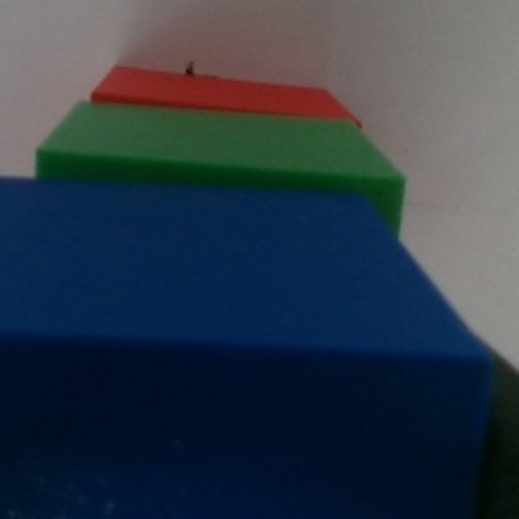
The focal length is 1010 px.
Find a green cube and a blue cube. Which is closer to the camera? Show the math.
Green cube: at (119, 142), depth ≈ 16.1 cm
Blue cube: at (189, 350), depth ≈ 9.6 cm
Compare the depths: 9.6 < 16.1
Closer: blue cube
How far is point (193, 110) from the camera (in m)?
0.19
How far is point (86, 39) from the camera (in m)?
0.23
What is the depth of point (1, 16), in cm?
23.5
